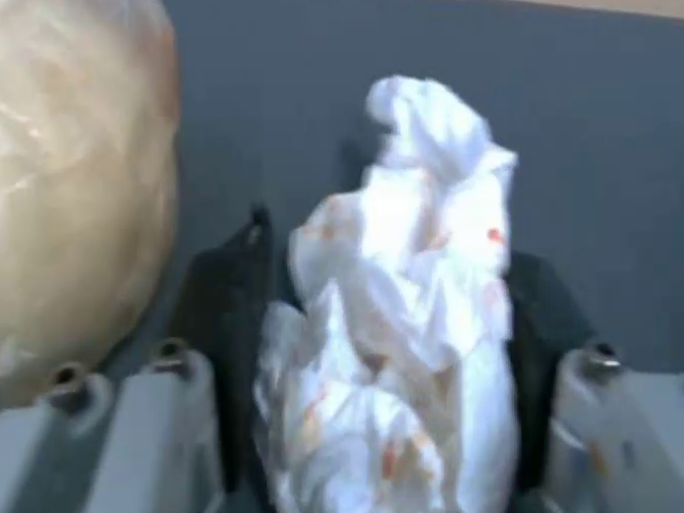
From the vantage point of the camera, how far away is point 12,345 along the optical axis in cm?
7.4

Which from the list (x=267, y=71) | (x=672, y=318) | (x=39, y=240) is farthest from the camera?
(x=267, y=71)

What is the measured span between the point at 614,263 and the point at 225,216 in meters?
0.094

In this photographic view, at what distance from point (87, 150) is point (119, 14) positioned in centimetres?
2.1

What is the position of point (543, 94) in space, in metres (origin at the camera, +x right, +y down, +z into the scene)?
(0.060, -0.037, 0.151)

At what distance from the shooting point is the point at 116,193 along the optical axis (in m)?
0.083

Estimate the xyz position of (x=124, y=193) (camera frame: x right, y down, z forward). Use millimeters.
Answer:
(-38, -8, 85)

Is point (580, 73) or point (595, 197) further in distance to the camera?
point (580, 73)

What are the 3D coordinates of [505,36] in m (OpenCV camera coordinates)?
(0.053, -0.054, 0.164)

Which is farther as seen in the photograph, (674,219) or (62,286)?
(674,219)

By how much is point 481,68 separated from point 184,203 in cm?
9.5

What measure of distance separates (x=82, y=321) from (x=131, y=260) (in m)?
0.012

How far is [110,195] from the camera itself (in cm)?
8.2

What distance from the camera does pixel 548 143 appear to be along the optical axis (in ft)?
0.462

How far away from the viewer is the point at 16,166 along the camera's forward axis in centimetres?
6.8

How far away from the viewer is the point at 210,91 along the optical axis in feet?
0.440

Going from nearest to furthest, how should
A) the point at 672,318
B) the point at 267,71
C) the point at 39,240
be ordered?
1. the point at 39,240
2. the point at 672,318
3. the point at 267,71

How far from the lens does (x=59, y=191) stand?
0.073 meters

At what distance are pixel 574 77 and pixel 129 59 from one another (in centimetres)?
13.2

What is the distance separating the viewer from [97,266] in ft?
0.270

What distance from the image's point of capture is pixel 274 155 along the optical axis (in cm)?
12.6

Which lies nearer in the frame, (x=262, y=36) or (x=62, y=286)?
(x=62, y=286)
